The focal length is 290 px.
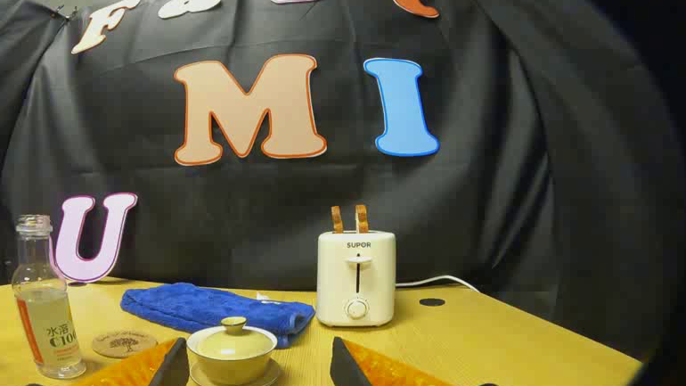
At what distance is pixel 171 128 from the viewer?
66.6 centimetres

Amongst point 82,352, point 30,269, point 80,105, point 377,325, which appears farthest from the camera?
point 80,105

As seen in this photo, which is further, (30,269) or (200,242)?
(200,242)

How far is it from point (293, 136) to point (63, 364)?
0.693 meters

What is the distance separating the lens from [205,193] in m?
0.676

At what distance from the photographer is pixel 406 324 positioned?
0.443 meters

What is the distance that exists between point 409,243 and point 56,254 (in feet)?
3.441

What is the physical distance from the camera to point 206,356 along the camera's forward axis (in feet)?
0.639

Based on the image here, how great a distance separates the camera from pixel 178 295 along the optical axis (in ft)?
1.451

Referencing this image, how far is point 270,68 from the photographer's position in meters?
0.711

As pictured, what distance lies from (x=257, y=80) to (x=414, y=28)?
0.567m

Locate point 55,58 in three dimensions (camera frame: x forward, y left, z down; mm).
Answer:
(611, 1113, -729)

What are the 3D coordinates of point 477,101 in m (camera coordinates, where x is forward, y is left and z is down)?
(0.721, -0.401, -0.295)

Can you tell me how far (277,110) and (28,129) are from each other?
997 millimetres

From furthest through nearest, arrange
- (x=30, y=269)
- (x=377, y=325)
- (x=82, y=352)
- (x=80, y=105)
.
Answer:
(x=80, y=105), (x=377, y=325), (x=82, y=352), (x=30, y=269)

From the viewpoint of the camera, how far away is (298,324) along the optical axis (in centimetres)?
38.5

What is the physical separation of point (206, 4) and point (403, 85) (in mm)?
745

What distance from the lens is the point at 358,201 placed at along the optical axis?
0.717 metres

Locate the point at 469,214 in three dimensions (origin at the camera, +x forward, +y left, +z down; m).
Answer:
(0.692, -0.330, 0.053)

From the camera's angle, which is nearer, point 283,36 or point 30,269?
point 30,269

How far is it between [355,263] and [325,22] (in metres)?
0.803

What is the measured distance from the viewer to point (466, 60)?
0.762 metres

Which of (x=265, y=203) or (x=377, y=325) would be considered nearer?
(x=377, y=325)
